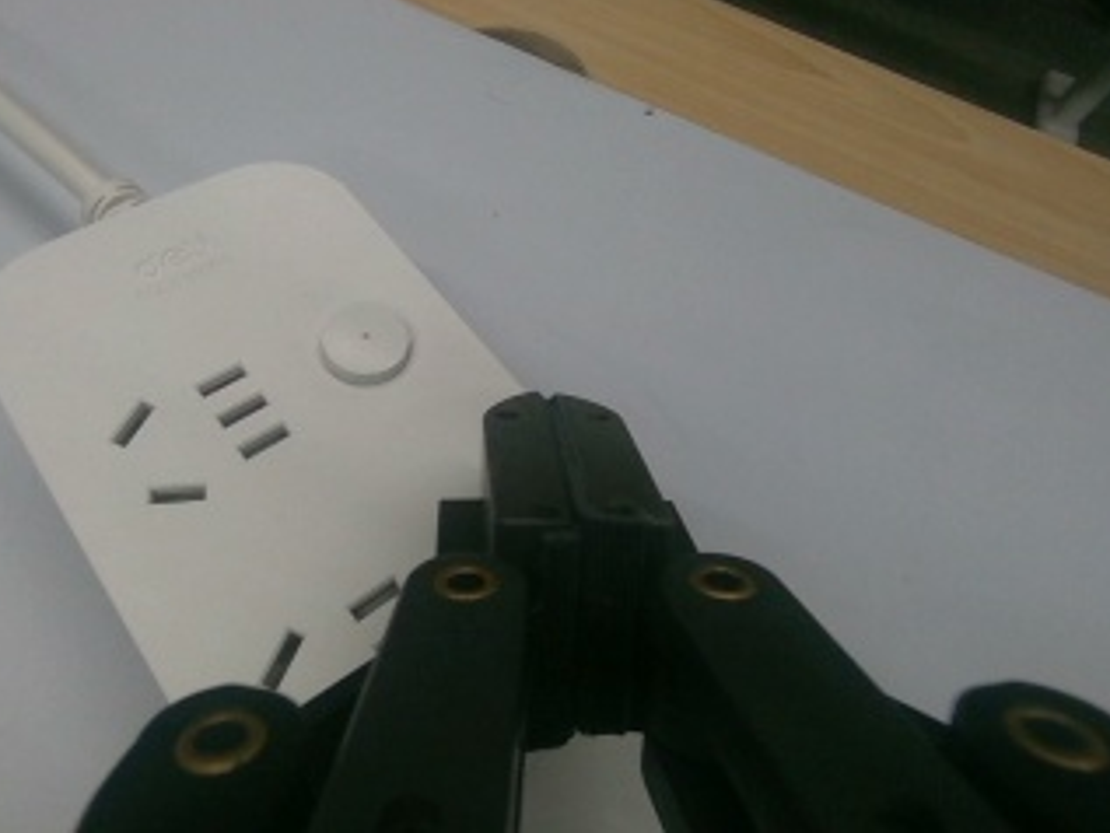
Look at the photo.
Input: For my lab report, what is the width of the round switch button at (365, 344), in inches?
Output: I'd put it at 0.6 in.
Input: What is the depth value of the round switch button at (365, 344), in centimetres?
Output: Estimated at 12.1 cm.
